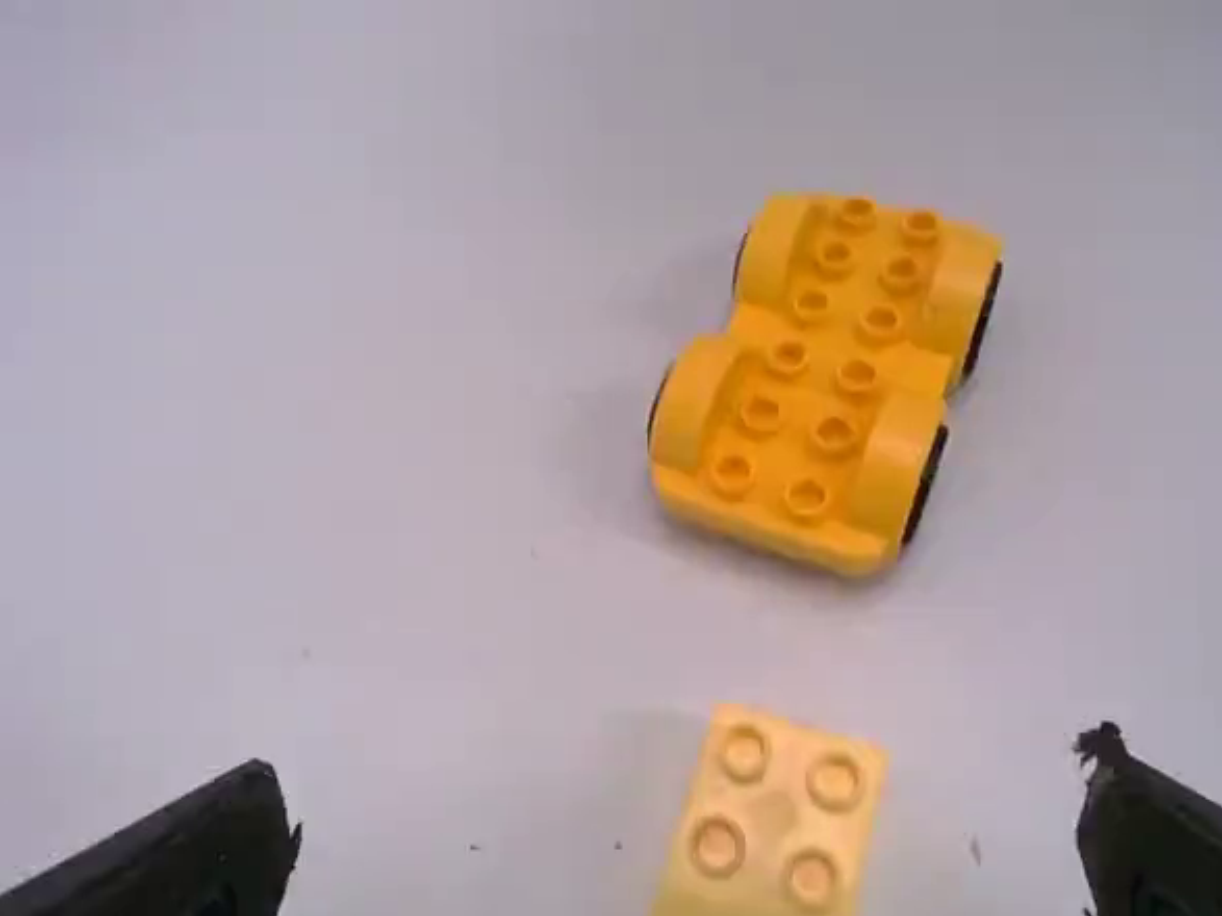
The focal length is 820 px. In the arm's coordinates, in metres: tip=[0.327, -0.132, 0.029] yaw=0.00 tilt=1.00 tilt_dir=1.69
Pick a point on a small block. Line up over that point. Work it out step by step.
Small block: at (773, 858)
Spot straight below the gripper: (730, 850)
Offset right in the picture ~ 0.006 m
Offset up in the picture ~ -0.001 m
Picture right, in the arm's axes = (cos(yaw), sin(yaw)) = (cos(0.00), sin(0.00)) = (1.000, 0.000)
Picture up, in the arm's axes = (-sin(yaw), cos(yaw)) = (0.000, 1.000)
Move = offset right * picture right + offset up * picture up = 0.006 * (1.000, 0.000) + (-0.001) * (0.000, 1.000) = (0.006, -0.001) m
Target = tip + move = (0.327, -0.132) + (0.006, -0.001) = (0.333, -0.133) m
Distance to move = sqrt(0.006**2 + (-0.001)**2) = 0.006 m
Lined up to begin with (within 0.02 m)? 0.006 < 0.02, so yes
